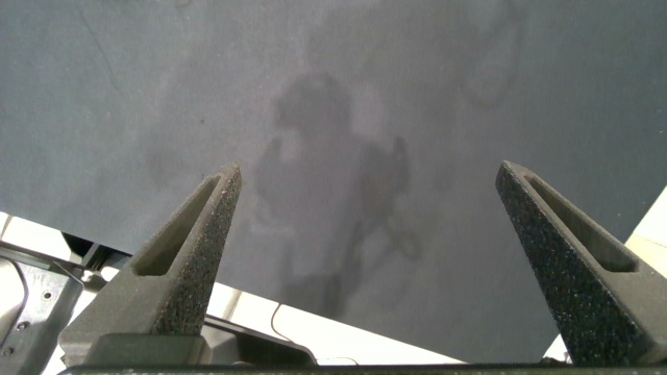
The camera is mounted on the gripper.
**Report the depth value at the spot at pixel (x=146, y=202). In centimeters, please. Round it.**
29 cm.

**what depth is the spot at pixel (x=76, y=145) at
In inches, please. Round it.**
11 in.

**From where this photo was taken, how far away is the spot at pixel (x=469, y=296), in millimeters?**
334 mm.

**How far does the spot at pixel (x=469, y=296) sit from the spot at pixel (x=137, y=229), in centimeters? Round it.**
32 cm.

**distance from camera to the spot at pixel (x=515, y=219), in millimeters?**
115 mm.

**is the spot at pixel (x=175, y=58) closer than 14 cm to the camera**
No.

